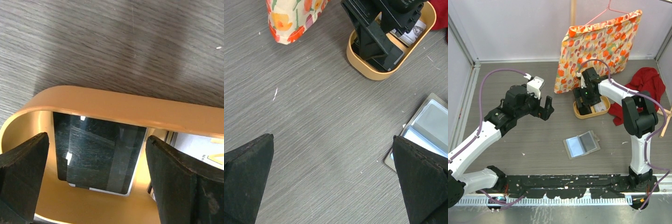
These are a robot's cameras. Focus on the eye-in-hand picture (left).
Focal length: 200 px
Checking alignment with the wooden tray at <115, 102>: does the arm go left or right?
right

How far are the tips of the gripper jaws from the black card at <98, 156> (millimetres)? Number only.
18

